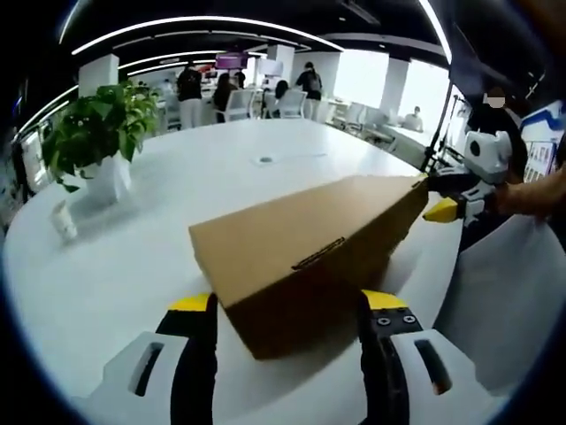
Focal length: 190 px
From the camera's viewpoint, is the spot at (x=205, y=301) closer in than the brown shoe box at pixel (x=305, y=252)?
yes
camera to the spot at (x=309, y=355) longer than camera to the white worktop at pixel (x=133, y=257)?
no
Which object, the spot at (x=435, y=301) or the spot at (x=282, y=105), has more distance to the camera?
spot at (x=282, y=105)
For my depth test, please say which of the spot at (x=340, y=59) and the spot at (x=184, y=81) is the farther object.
spot at (x=340, y=59)
